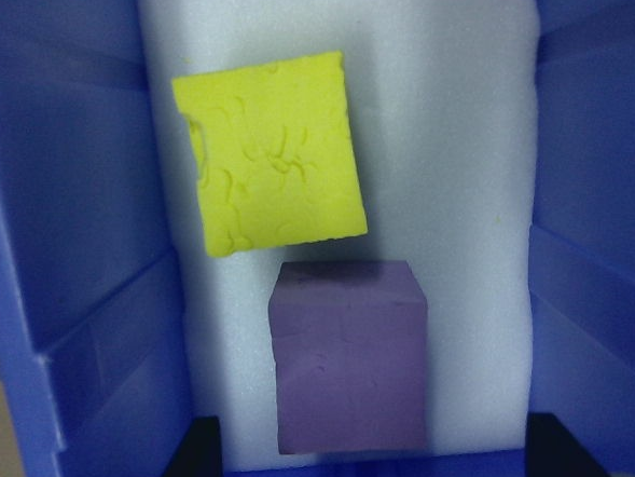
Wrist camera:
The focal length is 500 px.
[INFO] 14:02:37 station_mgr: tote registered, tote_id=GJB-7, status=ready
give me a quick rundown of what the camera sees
Looking down into a blue bin with a pale bottom, there's a yellow block with a creased, chipped face and a purple block below it in the frame. Dark gripper tips show at the lower left and lower right.
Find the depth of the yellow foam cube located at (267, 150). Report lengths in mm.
roughly 175 millimetres
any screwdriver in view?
No, no screwdriver
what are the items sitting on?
They're on a pale, whitish surface inside a blue bin.
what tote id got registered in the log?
GJB-7
